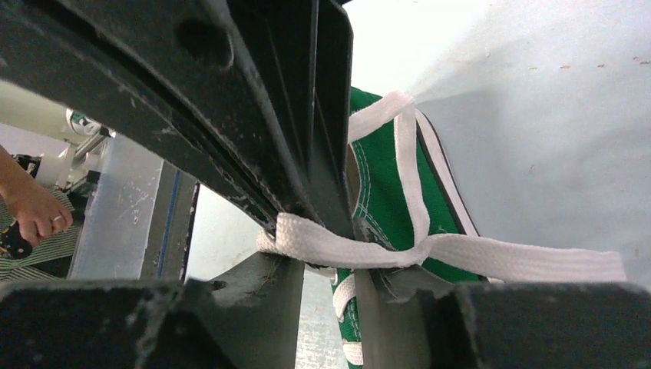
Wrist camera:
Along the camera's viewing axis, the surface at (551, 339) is 1.2 in out.
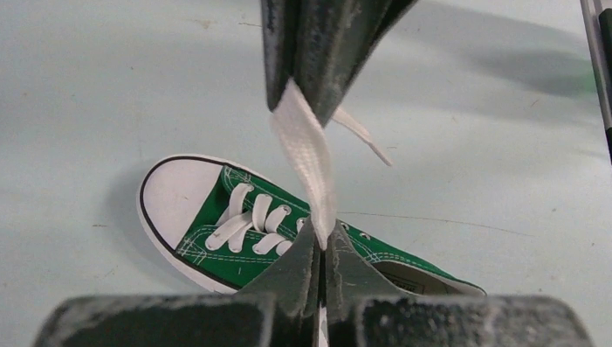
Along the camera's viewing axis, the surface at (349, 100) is 14.6 in out.
